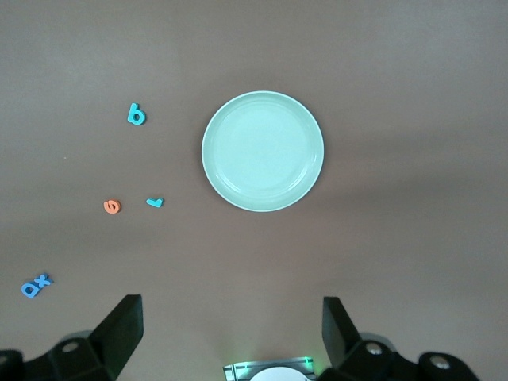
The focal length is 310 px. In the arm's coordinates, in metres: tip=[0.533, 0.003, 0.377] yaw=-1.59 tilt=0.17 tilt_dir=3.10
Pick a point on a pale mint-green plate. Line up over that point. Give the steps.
Pale mint-green plate: pixel (263, 150)
Where the gripper would land: (248, 163)
Offset right in the picture: about 0.028 m
Offset up in the picture: about 0.023 m
Picture right, in the arm's axes = (cos(yaw), sin(yaw)) = (cos(-1.59), sin(-1.59)) = (-0.019, -1.000)
Picture up, in the arm's axes = (-sin(yaw), cos(yaw)) = (1.000, -0.019)
Move = offset right * picture right + offset up * picture up = 0.028 * (-0.019, -1.000) + 0.023 * (1.000, -0.019) = (0.022, -0.028) m
Target = tip + move = (0.533, 0.003) + (0.022, -0.028) = (0.555, -0.025) m
Length of the move = sqrt(0.022^2 + (-0.028)^2) = 0.036 m
Lined up to begin with (within 0.02 m)? 0.036 >= 0.02, so no
